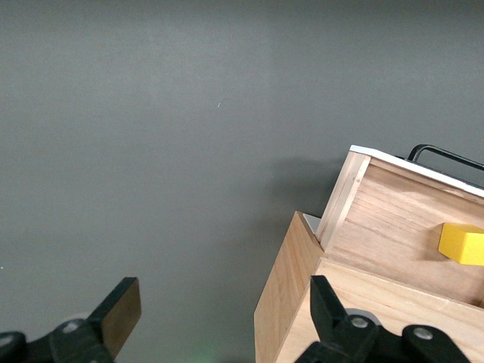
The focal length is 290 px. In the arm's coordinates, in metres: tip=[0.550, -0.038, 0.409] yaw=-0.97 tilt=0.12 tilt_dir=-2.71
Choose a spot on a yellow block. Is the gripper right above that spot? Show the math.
Yellow block: at (461, 243)
Going straight down, the gripper lands at: (243, 172)
Offset right in the image ≈ 0.318 m
Offset up in the image ≈ -0.081 m
Image right, in the arm's axes = (cos(yaw), sin(yaw)) = (cos(-0.97), sin(-0.97)) = (0.565, -0.825)
Image up, in the arm's axes = (-sin(yaw), cos(yaw)) = (0.825, 0.565)
Move = offset right × image right + offset up × image up = 0.318 × (0.565, -0.825) + (-0.081) × (0.825, 0.565) = (0.113, -0.308) m
Goal = tip + move = (0.550, -0.038) + (0.113, -0.308) = (0.663, -0.346) m
Length of the move = √(0.113² + (-0.308)²) = 0.328 m
Lined up (within 0.02 m)? 0.328 ≥ 0.02, so no
